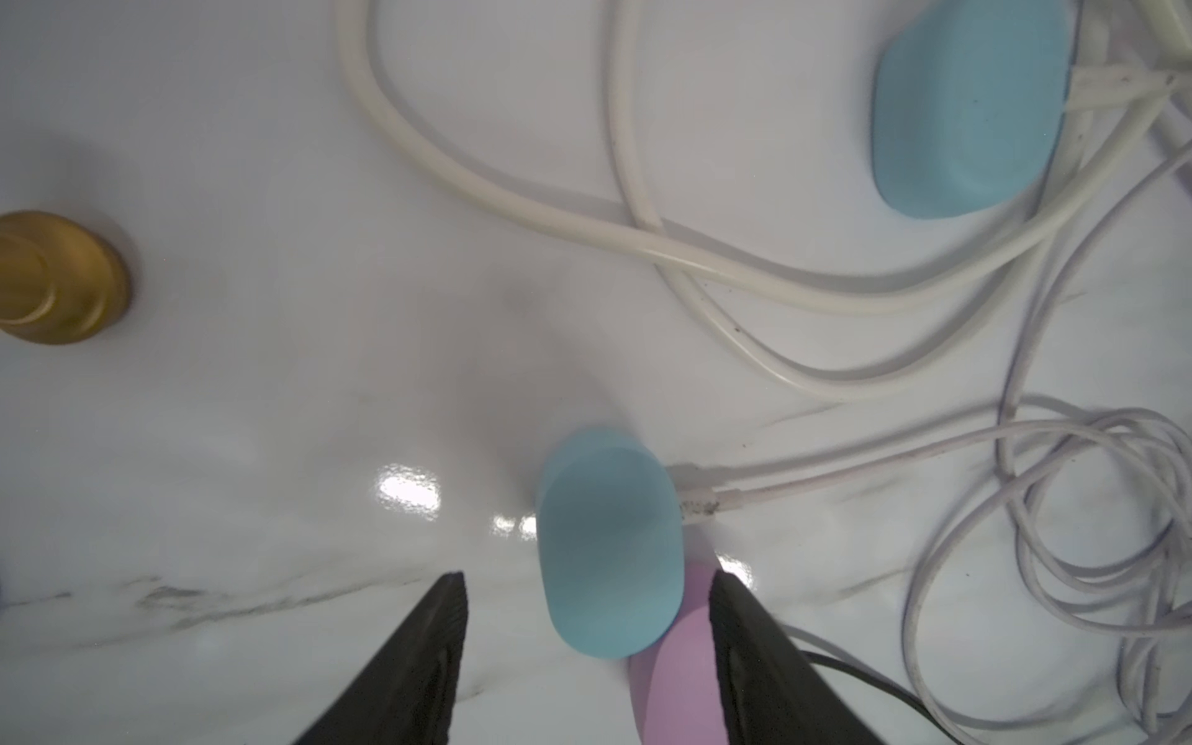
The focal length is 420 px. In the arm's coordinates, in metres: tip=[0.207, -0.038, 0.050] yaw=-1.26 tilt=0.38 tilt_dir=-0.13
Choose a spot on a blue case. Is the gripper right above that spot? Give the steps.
Blue case: at (970, 94)
Spot straight below the gripper: (580, 559)
Gap right in the picture ≈ 0.102 m
Gap up in the picture ≈ 0.112 m
Picture right, in the arm's axes = (cos(yaw), sin(yaw)) = (cos(-1.26), sin(-1.26)) = (0.306, -0.952)
Picture up, in the arm's axes = (-sin(yaw), cos(yaw)) = (0.952, 0.306)
Move = gap right × picture right + gap up × picture up = 0.102 × (0.306, -0.952) + 0.112 × (0.952, 0.306) = (0.138, -0.063) m
Goal = tip + move = (0.207, -0.038) + (0.138, -0.063) = (0.345, -0.101) m
Length of the move = √(0.138² + (-0.063)²) = 0.152 m
Lined up (within 0.02 m)? 0.152 ≥ 0.02, so no
